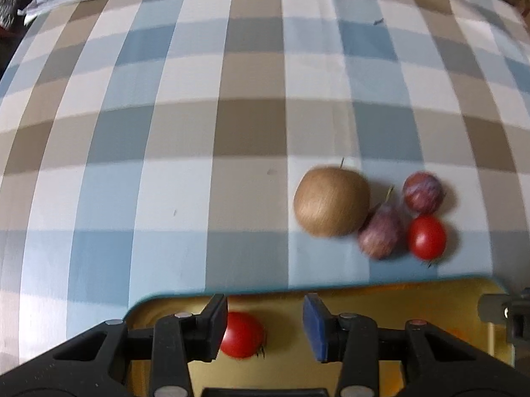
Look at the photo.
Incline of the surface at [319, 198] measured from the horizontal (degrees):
34
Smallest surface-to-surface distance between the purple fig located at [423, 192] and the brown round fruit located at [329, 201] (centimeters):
4
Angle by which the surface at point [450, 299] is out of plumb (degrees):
82
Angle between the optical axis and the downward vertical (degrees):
20
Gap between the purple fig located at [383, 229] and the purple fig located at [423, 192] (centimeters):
2
